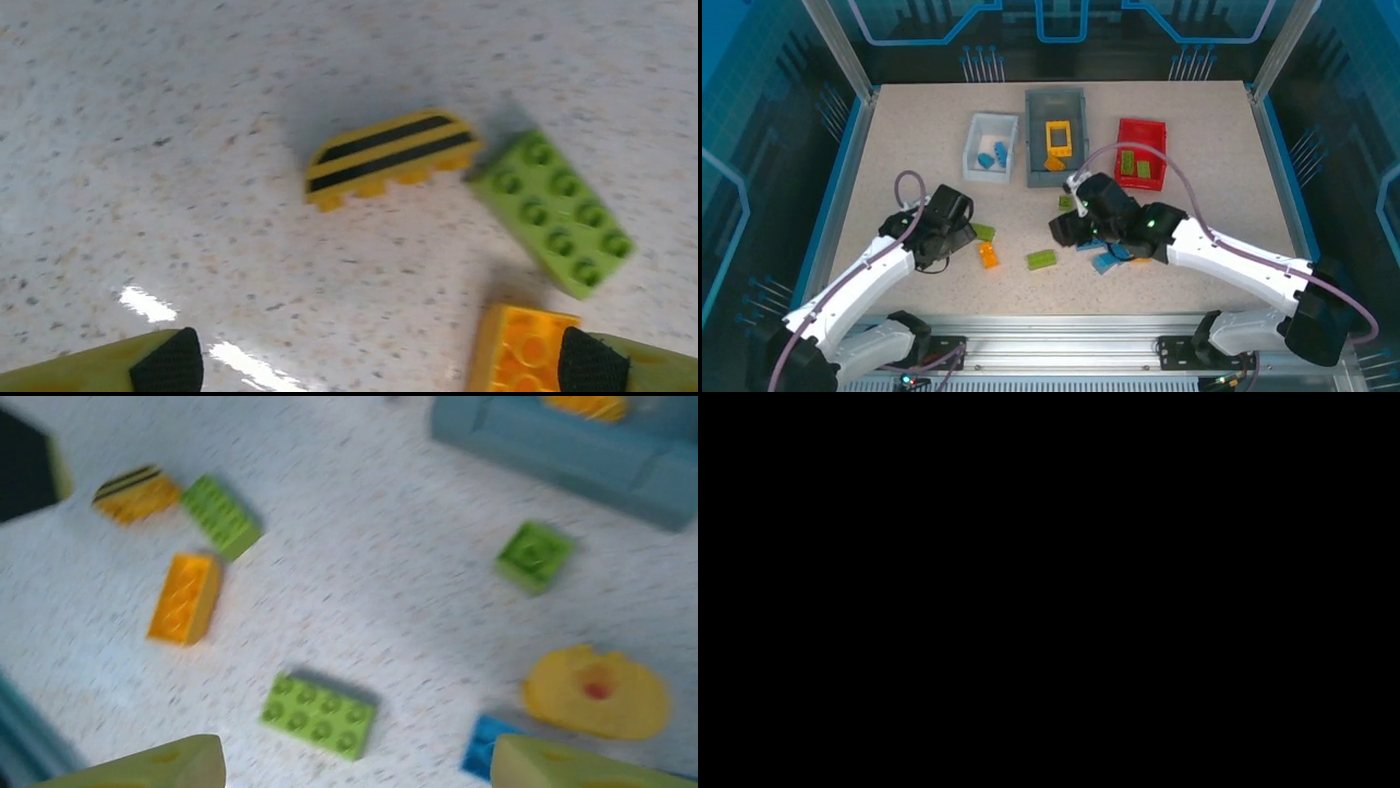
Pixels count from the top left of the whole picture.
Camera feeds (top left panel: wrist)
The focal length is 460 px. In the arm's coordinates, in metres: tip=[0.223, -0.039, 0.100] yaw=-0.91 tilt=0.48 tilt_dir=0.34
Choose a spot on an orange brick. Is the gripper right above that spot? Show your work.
Orange brick: pixel (521, 381)
Going straight down, the gripper lands at: (345, 268)
Offset right in the picture ≈ 0.066 m
Offset up in the picture ≈ -0.041 m
Picture right, in the arm's axes = (cos(yaw), sin(yaw)) = (cos(-0.91), sin(-0.91)) = (0.614, -0.790)
Picture up, in the arm's axes = (-sin(yaw), cos(yaw)) = (0.790, 0.614)
Move = offset right × picture right + offset up × picture up = 0.066 × (0.614, -0.790) + (-0.041) × (0.790, 0.614) = (0.008, -0.077) m
Target = tip + move = (0.223, -0.039) + (0.008, -0.077) = (0.231, -0.116) m
Distance to move = √(0.008² + (-0.077)²) = 0.077 m
Lined up (within 0.02 m)? 0.077 ≥ 0.02, so no
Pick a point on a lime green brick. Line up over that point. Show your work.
Lime green brick: pixel (556, 212)
Going straight down, the gripper lands at: (345, 268)
Offset right in the picture ≈ 0.079 m
Offset up in the picture ≈ 0.023 m
Picture right, in the arm's axes = (cos(yaw), sin(yaw)) = (cos(-0.91), sin(-0.91)) = (0.614, -0.790)
Picture up, in the arm's axes = (-sin(yaw), cos(yaw)) = (0.790, 0.614)
Move = offset right × picture right + offset up × picture up = 0.079 × (0.614, -0.790) + 0.023 × (0.790, 0.614) = (0.067, -0.048) m
Target = tip + move = (0.223, -0.039) + (0.067, -0.048) = (0.290, -0.087) m
Distance to move = √(0.067² + (-0.048)²) = 0.082 m
Lined up before the move (within 0.02 m)? 0.082 ≥ 0.02, so no
